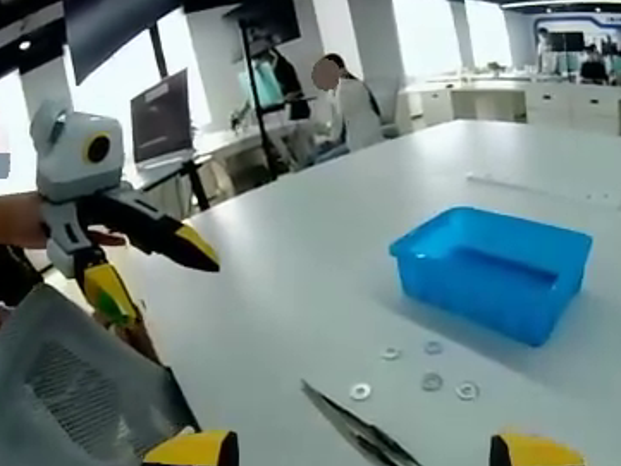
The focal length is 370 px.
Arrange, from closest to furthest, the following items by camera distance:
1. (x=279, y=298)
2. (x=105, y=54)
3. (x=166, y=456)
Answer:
1. (x=166, y=456)
2. (x=279, y=298)
3. (x=105, y=54)

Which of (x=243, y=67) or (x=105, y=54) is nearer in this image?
(x=105, y=54)

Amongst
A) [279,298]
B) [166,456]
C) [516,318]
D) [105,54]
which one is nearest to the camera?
[166,456]

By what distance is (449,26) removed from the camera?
4.553 meters

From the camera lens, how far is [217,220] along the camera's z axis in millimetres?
747

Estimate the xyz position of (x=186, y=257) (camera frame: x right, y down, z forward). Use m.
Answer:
(-0.097, 0.017, 0.274)

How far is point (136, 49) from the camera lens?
11.335 feet

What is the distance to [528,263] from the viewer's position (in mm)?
327

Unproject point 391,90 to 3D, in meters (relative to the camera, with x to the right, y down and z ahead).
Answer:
(0.516, -0.983, 2.305)

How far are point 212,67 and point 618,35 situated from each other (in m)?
5.359

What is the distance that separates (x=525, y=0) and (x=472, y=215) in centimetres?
644.5

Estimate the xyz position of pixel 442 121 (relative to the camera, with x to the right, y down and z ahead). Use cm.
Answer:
(118.3, -106.2, 310.1)

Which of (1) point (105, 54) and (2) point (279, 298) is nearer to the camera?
(2) point (279, 298)

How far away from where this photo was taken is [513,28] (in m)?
4.569

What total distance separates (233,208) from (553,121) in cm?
242.9

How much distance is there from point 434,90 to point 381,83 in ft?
3.165

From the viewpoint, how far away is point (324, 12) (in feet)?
13.009

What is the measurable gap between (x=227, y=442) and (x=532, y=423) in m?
0.197

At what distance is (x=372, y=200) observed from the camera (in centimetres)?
62.9

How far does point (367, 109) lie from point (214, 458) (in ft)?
7.541

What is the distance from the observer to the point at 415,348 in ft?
0.916

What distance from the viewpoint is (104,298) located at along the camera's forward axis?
20.6cm

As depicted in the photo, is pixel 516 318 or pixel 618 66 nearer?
pixel 516 318
